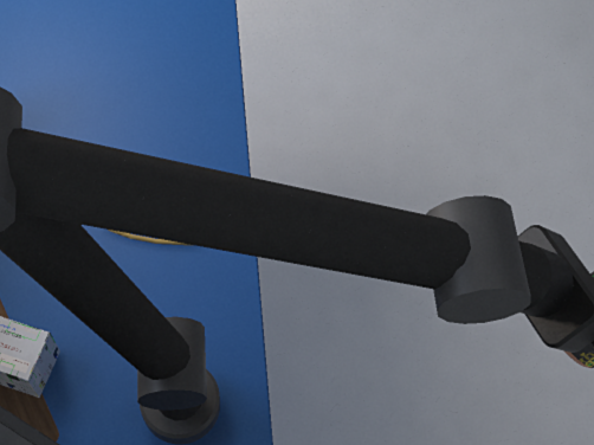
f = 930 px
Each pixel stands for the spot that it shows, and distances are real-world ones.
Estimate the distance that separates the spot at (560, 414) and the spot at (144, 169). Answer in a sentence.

Going straight from the spot at (560, 414) to the spot at (144, 169) covers 1.510m.

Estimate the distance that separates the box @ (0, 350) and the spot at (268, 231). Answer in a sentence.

Going straight from the box @ (0, 350) to the spot at (268, 231) covers 0.558m.

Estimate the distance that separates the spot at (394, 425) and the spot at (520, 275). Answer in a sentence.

Going straight from the spot at (394, 425) to the spot at (520, 275) covers 1.235m.

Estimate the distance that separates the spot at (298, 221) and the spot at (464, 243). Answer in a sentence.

Going straight from the spot at (298, 221) to the spot at (464, 243) covers 0.139m.

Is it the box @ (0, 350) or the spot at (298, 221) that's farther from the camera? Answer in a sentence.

Between the box @ (0, 350) and the spot at (298, 221), the object deeper in the scene is the box @ (0, 350).

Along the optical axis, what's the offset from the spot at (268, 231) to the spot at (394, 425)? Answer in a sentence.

In this image, the spot at (394, 425) is behind the spot at (268, 231) by roughly 1.242m.

